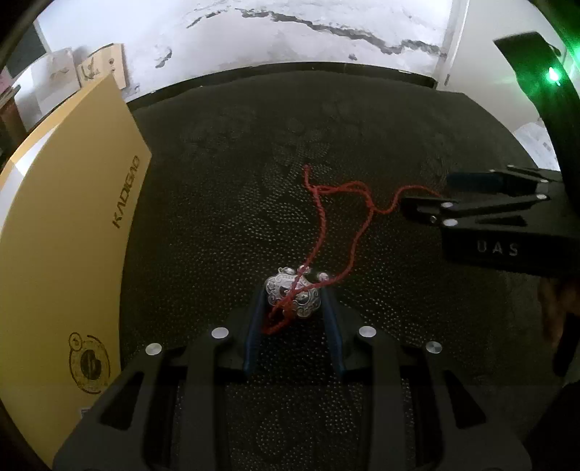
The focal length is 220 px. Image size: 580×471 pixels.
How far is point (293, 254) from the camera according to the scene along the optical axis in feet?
0.465

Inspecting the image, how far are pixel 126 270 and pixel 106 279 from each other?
0.079 ft

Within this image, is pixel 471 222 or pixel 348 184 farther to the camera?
pixel 348 184

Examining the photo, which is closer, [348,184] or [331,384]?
[331,384]

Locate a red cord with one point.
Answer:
(339, 202)

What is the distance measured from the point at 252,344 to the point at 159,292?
0.091 metres

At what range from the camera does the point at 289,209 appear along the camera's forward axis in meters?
0.158

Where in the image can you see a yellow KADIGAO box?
(69, 232)

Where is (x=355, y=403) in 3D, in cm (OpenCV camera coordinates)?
(3.7, 9.8, 9.7)

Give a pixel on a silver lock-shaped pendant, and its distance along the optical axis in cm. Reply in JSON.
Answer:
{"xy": [293, 292], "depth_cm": 11.2}

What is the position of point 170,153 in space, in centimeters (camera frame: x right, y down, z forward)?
(-12.4, -8.4, 19.3)

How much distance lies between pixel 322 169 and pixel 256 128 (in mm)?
86

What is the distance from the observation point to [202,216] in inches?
6.15

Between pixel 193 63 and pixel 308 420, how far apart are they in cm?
161.3

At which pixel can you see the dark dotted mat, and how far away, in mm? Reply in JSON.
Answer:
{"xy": [217, 217], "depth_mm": 156}

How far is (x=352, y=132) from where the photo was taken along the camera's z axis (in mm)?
204

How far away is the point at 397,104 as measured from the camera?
24.4 cm

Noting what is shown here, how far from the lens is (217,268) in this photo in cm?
13.7

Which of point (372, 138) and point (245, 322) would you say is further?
point (372, 138)

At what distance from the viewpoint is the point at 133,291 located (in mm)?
127

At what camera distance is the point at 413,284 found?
130mm
